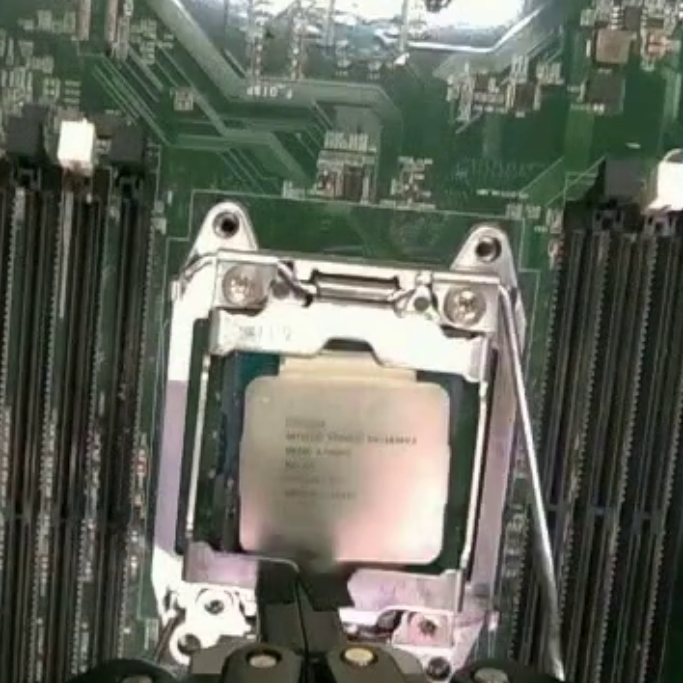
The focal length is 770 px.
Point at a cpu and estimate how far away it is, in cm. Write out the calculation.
Location: (336, 462)
Edge pixels: (240, 456), (449, 464)
Size in pixels = sqrt((449 - 240)^2 + (464 - 456)^2) = 209 px
True size: about 4.4 cm
Depth = focal length * true size / size in pixels = 770 * 4.4 / 209 = 16.2 cm
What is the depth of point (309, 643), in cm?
11.9
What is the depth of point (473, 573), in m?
0.169
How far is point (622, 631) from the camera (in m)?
0.168
